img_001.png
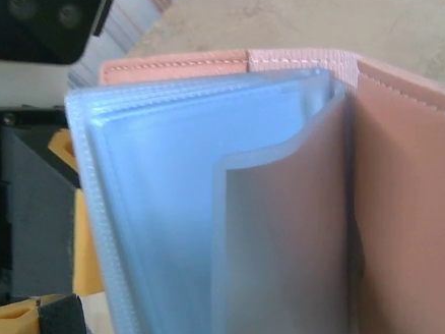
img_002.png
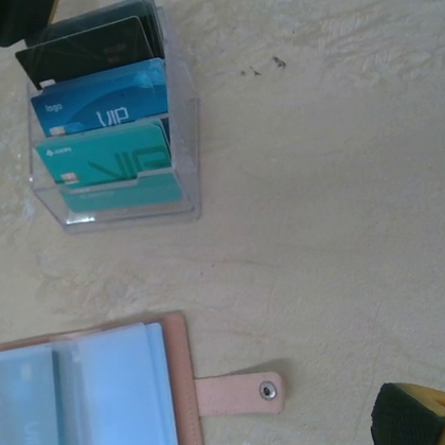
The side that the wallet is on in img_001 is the right.
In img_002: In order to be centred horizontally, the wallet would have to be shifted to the right.
